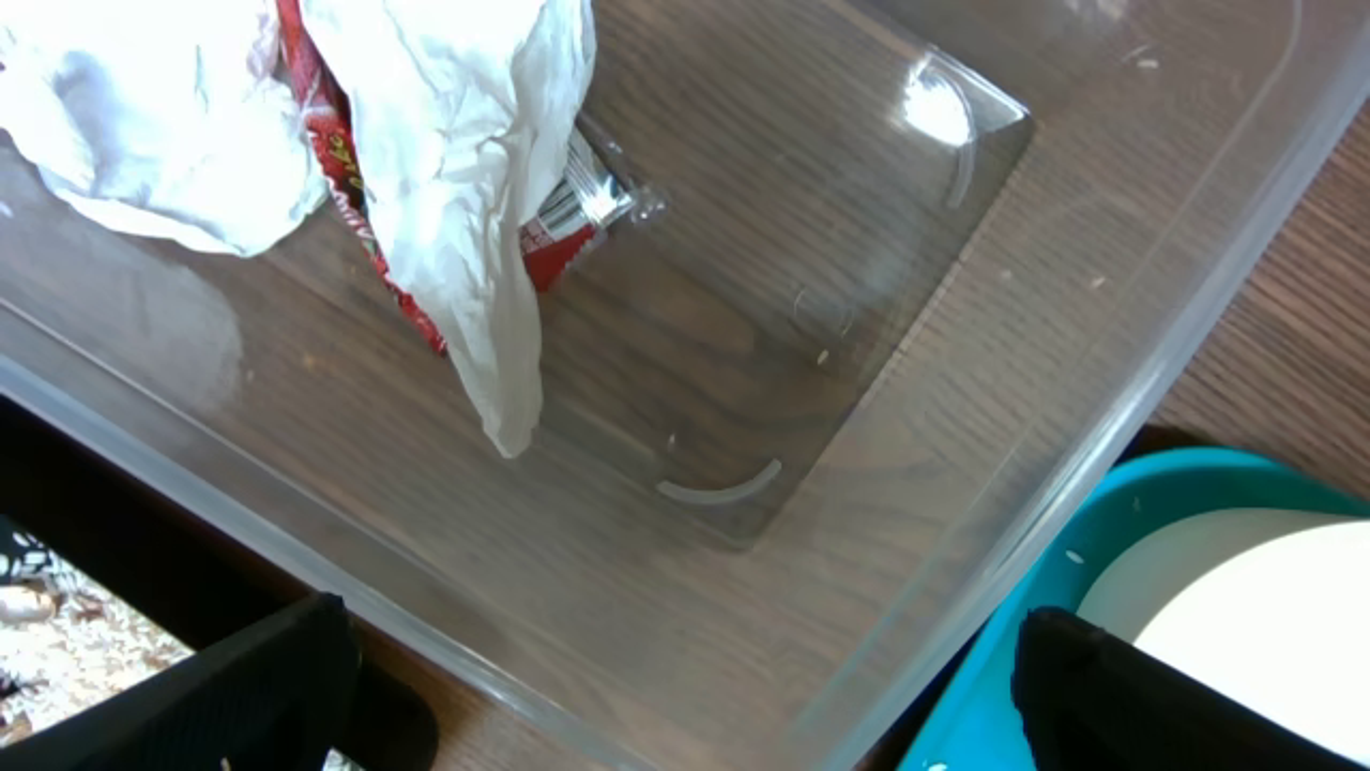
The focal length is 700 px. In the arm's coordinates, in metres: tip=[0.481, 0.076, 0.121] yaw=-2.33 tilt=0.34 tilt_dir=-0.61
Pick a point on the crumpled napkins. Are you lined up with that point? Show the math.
Crumpled napkins: pixel (474, 129)
Spot straight below the gripper: (706, 447)
Gap right in the picture ≈ -0.056 m
Gap up in the picture ≈ 0.086 m
Picture right, in the arm's axes = (cos(yaw), sin(yaw)) = (cos(-2.33), sin(-2.33)) = (-0.688, -0.725)
Picture up, in the arm's axes = (-sin(yaw), cos(yaw)) = (0.725, -0.688)
Move = gap right · picture right + gap up · picture up = -0.056 · (-0.688, -0.725) + 0.086 · (0.725, -0.688) = (0.101, -0.019) m
Target = tip + move = (0.481, 0.076) + (0.101, -0.019) = (0.582, 0.057) m
Distance to move = √(0.101² + (-0.019)²) = 0.103 m
Lined up (within 0.02 m)? 0.103 ≥ 0.02, so no
